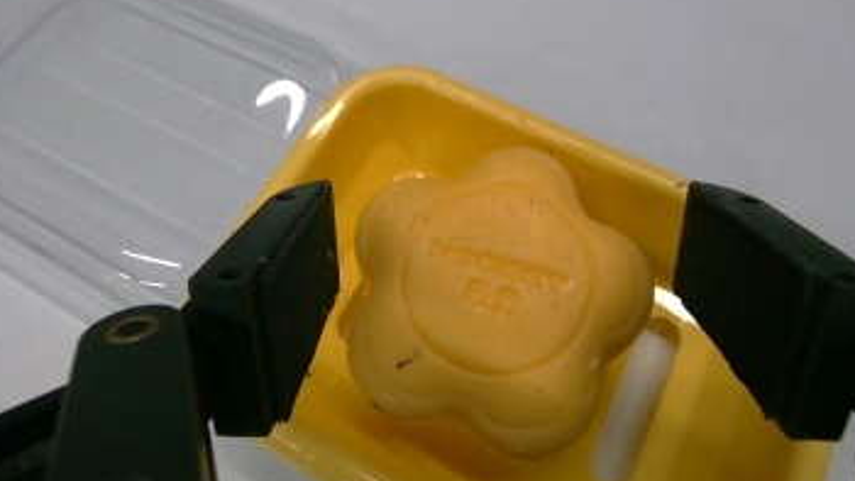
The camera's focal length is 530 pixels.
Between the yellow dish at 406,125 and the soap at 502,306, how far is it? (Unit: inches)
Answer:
approx 2.5 inches
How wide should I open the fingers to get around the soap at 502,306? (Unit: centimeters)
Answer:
My estimate is 5.8 centimeters.
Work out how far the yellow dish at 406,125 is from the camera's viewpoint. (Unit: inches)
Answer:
Somewhere near 5.7 inches.
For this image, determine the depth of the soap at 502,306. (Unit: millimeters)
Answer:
Somewhere near 101 millimeters.
